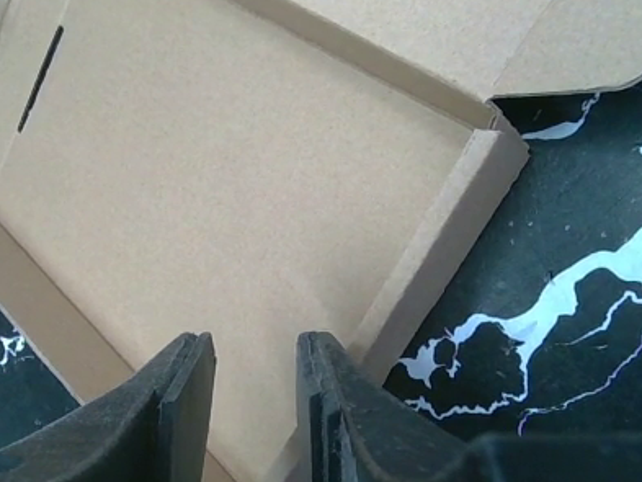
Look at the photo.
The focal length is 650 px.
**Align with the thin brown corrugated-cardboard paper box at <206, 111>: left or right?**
left

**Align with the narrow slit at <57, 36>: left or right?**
left

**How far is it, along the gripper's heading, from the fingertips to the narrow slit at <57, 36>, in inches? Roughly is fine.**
around 6 in

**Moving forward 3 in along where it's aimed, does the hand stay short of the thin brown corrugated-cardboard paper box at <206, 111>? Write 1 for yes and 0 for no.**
1

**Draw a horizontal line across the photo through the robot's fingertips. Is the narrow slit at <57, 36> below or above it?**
above

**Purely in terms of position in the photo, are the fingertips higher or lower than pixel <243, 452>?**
higher

